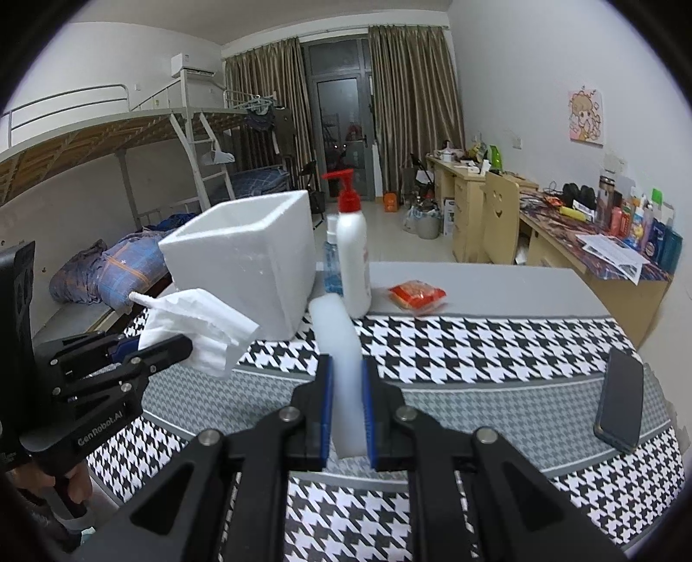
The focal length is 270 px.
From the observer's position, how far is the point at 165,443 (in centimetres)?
20.8

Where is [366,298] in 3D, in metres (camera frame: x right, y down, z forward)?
(0.028, 0.005, 0.363)

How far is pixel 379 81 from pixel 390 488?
3900 mm

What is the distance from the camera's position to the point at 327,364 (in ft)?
0.357

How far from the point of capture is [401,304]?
0.381 metres

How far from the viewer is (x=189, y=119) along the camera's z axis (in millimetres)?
1385

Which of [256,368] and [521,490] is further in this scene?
[256,368]

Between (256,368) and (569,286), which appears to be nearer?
(256,368)

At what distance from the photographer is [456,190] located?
5.767 ft

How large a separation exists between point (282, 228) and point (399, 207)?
3350 millimetres

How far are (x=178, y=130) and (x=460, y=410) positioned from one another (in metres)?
2.060

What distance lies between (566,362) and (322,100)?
4.055 meters

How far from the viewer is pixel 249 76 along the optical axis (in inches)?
107.19

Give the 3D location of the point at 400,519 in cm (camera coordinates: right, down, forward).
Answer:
(4.3, 17.8, 15.0)

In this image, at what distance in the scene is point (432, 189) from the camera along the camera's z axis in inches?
107.90

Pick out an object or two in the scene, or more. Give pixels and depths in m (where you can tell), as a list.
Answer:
- small spray bottle [332, 268]: 0.408 m
- white foam roll [340, 342]: 0.132 m
- phone [619, 398]
- pump bottle [353, 255]: 0.321 m

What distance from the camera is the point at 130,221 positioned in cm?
185.5

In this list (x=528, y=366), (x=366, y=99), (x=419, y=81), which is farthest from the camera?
(x=366, y=99)
